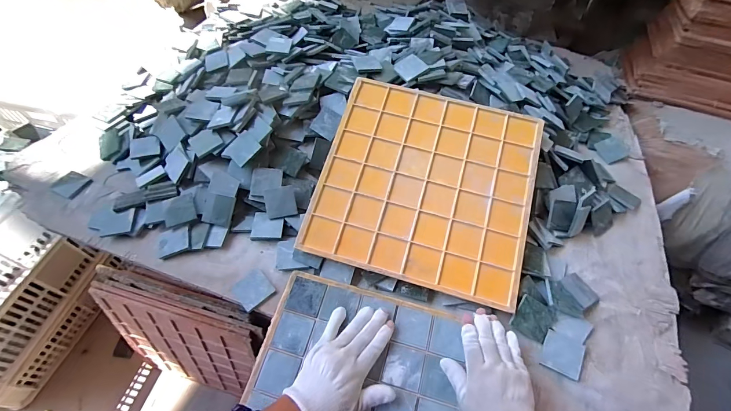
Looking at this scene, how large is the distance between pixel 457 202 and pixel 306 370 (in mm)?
324

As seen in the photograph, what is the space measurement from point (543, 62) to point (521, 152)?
14.31 inches

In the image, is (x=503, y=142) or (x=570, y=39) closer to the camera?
(x=503, y=142)

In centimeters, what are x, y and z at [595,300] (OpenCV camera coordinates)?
(34.1, 14.2, 50.2)

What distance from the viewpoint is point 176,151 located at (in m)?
0.596

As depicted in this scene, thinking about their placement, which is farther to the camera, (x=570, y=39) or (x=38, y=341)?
(x=570, y=39)

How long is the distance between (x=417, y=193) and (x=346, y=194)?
115mm

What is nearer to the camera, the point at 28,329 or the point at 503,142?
the point at 503,142

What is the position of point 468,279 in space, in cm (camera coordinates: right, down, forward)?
(15.0, 10.8, 49.2)

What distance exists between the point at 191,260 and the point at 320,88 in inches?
14.66

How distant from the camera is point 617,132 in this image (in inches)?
29.61

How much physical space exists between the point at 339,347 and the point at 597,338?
36.4 centimetres

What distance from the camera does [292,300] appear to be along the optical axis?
19.59 inches

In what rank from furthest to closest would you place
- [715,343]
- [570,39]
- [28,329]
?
1. [570,39]
2. [715,343]
3. [28,329]

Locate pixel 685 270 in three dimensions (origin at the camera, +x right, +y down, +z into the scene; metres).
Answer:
(0.846, 0.171, 0.893)

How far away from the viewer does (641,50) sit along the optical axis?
896 mm

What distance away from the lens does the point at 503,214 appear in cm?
52.5

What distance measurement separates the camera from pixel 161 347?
759 millimetres

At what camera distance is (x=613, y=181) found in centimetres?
66.0

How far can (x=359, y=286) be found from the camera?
1.726ft

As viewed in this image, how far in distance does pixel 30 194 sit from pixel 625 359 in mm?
942

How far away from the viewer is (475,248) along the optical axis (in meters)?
0.507

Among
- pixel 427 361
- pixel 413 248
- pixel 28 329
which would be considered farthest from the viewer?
pixel 28 329
